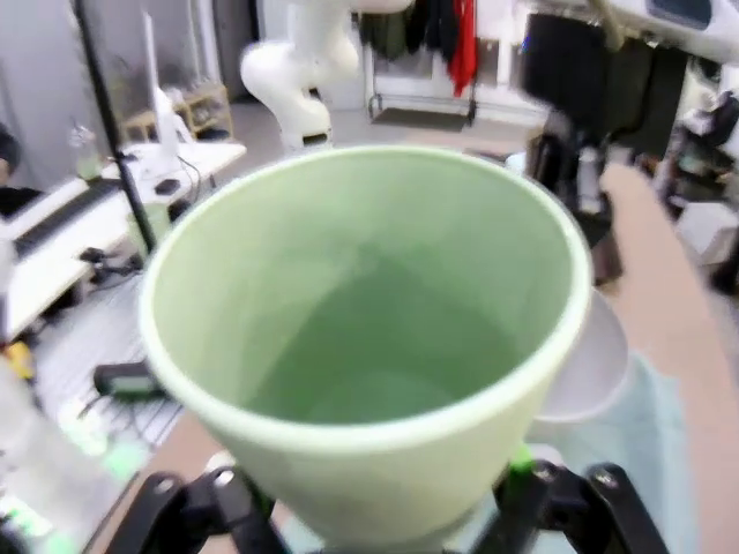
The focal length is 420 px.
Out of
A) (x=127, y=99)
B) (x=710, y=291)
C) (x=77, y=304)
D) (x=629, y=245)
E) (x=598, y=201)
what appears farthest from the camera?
(x=127, y=99)

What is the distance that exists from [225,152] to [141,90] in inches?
97.61

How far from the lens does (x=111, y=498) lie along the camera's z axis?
412mm

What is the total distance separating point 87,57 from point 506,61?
4.07m

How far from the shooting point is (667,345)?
419 mm

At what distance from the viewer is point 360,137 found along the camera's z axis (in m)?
3.41

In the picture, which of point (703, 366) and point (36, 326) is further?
point (36, 326)

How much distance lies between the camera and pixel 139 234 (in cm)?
68.3

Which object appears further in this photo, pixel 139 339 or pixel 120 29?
pixel 120 29

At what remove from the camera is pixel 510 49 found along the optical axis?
136.83 inches

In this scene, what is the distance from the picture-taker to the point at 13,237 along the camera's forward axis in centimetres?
79.4

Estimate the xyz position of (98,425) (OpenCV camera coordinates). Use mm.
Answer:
(-392, 200, 492)

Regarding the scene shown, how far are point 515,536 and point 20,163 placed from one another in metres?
3.10

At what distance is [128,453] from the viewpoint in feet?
1.54

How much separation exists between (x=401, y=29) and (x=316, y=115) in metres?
3.48

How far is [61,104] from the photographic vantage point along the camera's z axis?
2.12 meters

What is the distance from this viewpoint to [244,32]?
3.98 meters

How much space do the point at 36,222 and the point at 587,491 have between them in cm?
121.6

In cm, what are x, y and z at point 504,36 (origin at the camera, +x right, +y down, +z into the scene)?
(131.1, -244.5, 341.3)

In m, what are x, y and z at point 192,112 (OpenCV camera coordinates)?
(-1.439, -1.419, 2.981)

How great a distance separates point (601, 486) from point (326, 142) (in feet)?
2.93

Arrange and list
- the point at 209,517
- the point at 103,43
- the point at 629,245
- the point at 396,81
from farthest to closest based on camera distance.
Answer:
the point at 396,81, the point at 103,43, the point at 629,245, the point at 209,517
